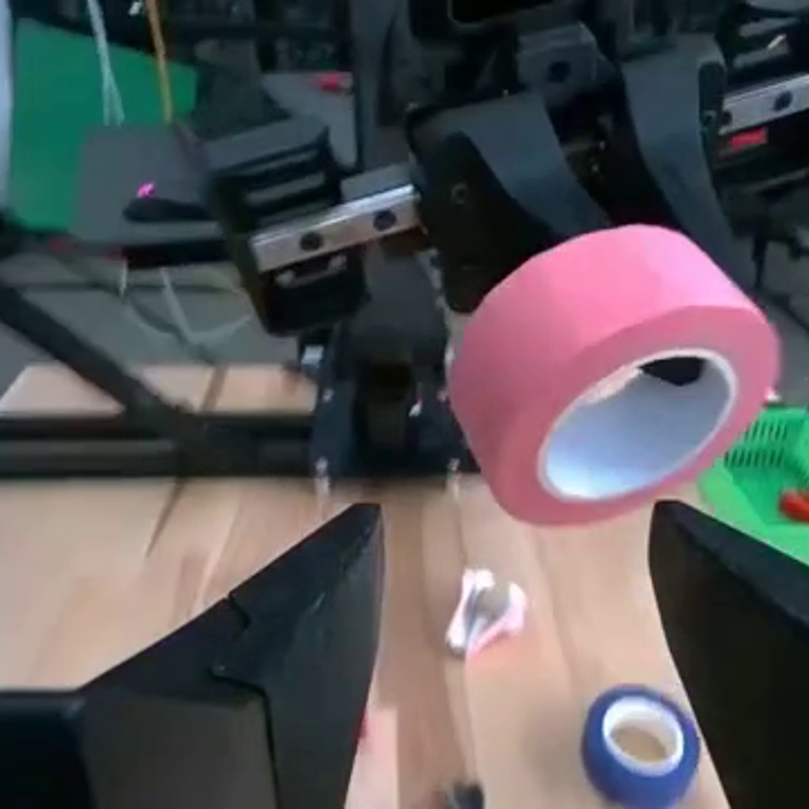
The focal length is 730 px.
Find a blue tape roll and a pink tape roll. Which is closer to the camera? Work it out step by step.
Blue tape roll: at (641, 774), depth ≈ 37.7 cm
Pink tape roll: at (587, 434), depth ≈ 15.7 cm
Depths: 15.7 < 37.7
Answer: pink tape roll
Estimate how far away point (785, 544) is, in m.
0.517
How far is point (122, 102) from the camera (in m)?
3.223
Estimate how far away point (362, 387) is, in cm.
58.7
